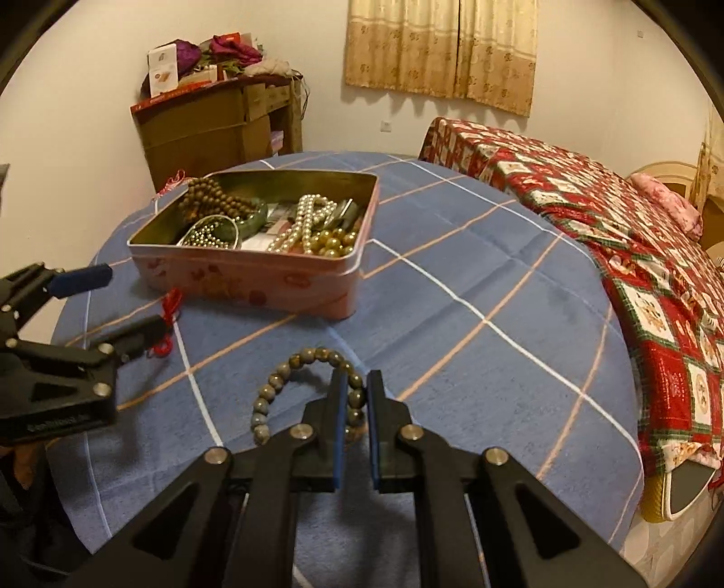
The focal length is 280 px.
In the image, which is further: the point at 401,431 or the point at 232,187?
the point at 232,187

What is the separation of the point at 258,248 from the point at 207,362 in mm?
119

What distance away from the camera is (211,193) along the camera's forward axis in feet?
0.77

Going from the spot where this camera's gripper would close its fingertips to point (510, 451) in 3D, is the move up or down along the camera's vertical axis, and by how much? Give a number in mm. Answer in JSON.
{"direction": "down", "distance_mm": 39}

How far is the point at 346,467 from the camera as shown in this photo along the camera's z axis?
116mm

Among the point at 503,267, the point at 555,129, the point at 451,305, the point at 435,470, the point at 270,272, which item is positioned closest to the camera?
the point at 435,470

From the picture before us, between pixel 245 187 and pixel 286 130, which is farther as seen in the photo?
pixel 286 130

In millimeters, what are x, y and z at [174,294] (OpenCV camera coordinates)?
(-132, -10, 175)

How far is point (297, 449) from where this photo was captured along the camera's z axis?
0.233 feet

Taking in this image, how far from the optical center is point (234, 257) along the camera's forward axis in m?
0.16

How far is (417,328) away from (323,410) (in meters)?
0.10

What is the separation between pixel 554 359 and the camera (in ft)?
0.50

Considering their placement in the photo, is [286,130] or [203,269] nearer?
[203,269]

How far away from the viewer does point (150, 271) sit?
18.3cm

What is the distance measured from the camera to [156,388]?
5.42 inches

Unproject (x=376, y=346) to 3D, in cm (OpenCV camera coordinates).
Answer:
(1.4, 2.3, 16.8)

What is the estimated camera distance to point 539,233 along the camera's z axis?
257 millimetres

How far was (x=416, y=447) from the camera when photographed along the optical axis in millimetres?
71

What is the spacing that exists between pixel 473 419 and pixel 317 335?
4.17 inches

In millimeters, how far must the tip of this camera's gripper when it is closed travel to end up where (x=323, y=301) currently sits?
62

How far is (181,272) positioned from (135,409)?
0.342 feet

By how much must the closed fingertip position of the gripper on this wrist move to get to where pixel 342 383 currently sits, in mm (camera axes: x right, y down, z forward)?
(-5, -7, -23)

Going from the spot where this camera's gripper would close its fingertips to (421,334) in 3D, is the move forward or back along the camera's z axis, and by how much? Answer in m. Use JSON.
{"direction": "forward", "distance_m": 0.045}

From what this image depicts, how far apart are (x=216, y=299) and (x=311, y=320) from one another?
0.08m

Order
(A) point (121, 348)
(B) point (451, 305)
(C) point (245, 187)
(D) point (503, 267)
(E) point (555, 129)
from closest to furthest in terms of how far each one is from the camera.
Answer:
(A) point (121, 348) < (B) point (451, 305) < (D) point (503, 267) < (C) point (245, 187) < (E) point (555, 129)

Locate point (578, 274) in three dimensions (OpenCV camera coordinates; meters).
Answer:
(0.225, -0.034, 0.207)

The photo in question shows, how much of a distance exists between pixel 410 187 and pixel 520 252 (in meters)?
0.17
